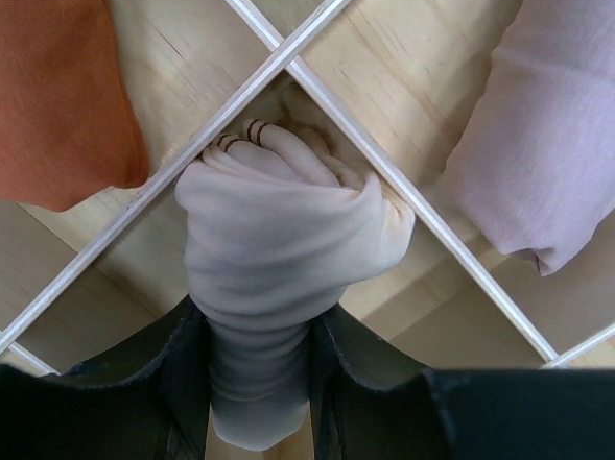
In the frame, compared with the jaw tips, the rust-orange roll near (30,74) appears higher.
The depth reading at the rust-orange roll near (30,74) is 9.1 centimeters.
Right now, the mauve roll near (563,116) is 10.2 centimeters from the gripper tips.
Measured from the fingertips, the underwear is 6.2 centimeters away.
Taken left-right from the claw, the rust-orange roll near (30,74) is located 5.0 centimeters left.
